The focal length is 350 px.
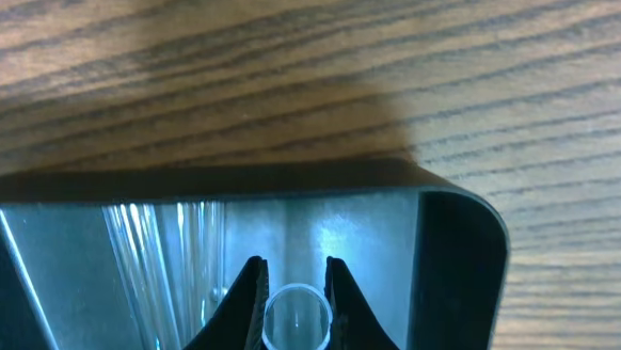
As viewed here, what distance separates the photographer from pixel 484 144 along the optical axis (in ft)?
0.418

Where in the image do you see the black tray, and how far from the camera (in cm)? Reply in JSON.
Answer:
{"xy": [459, 265], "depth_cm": 11.2}

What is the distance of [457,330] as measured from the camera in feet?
0.380

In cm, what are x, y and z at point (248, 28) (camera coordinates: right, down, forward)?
(-2.0, -4.7, 11.1)

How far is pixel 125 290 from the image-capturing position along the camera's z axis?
0.143 metres

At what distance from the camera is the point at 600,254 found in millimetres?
145

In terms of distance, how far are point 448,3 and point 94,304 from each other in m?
0.179

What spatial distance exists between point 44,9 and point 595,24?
17.9cm

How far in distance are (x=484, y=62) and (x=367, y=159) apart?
51 millimetres

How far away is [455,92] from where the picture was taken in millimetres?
121

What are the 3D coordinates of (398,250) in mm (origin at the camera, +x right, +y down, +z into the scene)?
(34, 29, 137)

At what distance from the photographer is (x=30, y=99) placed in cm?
11.8

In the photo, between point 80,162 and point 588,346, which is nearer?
point 80,162

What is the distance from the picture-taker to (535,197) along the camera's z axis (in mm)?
136

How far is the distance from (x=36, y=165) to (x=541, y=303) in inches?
8.38

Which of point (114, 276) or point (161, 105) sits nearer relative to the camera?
point (161, 105)

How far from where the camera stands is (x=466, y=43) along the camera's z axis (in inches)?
4.60

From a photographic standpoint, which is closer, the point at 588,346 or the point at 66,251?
the point at 66,251
